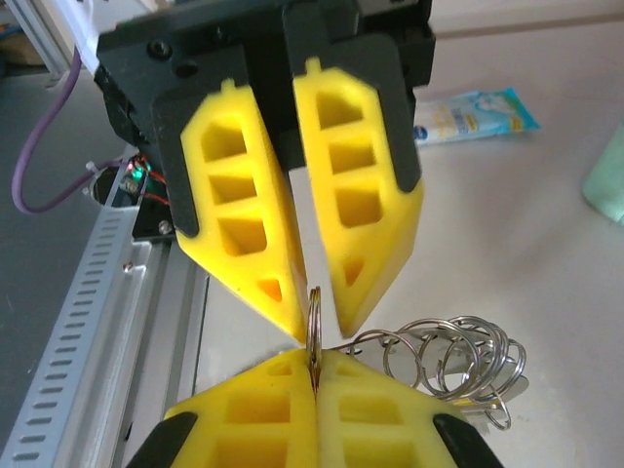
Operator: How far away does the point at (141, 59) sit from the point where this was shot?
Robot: Approximately 10.4 cm.
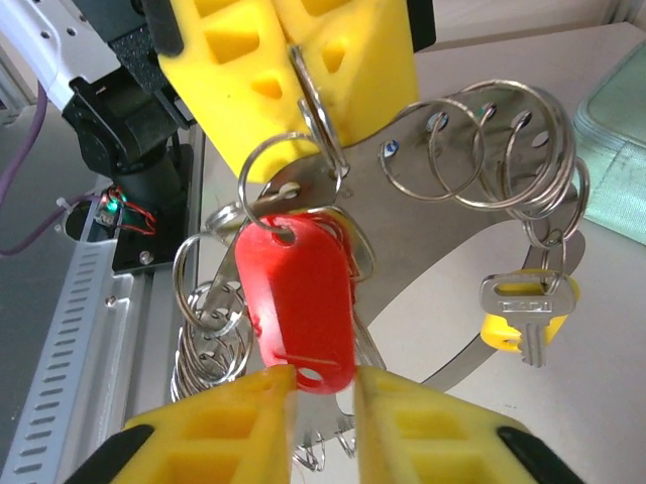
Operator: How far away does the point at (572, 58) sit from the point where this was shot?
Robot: Approximately 59.4 cm.
